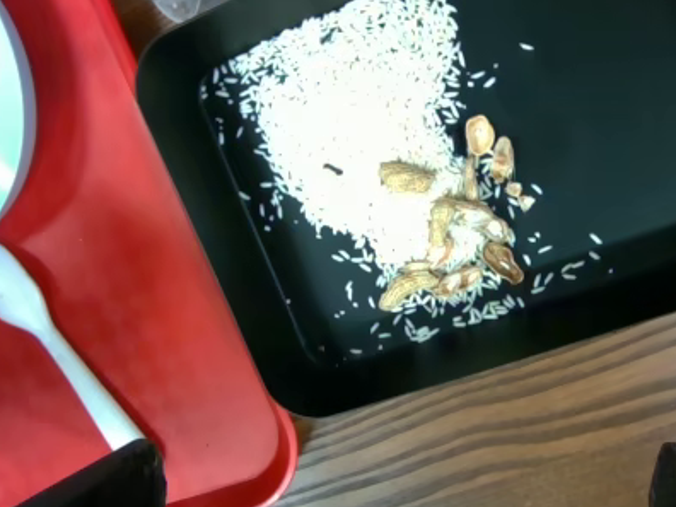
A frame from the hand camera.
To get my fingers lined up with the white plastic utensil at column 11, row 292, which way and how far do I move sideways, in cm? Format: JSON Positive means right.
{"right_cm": -21.8}
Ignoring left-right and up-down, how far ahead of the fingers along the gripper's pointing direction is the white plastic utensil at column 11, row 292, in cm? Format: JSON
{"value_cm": 19.4}
